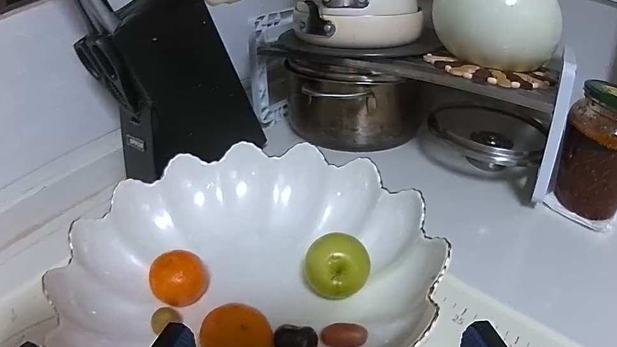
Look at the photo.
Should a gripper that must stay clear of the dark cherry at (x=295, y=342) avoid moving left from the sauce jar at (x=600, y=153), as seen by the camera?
yes
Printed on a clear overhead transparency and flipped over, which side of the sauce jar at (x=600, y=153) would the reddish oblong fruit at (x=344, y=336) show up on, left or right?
right
